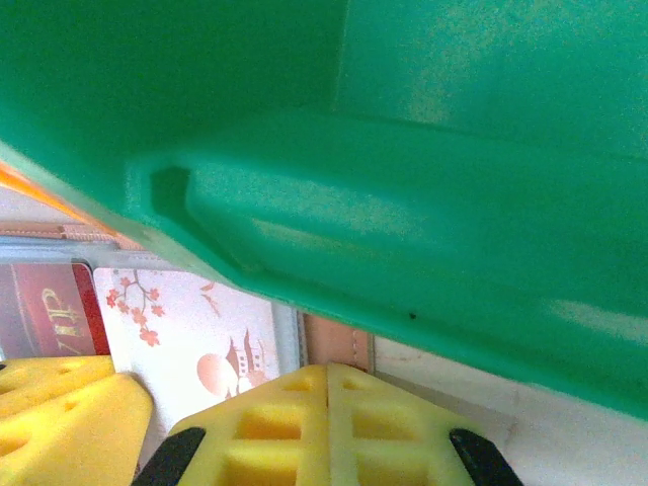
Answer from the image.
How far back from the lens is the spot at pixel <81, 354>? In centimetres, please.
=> 12 centimetres
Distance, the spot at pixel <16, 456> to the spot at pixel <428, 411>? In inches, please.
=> 3 inches
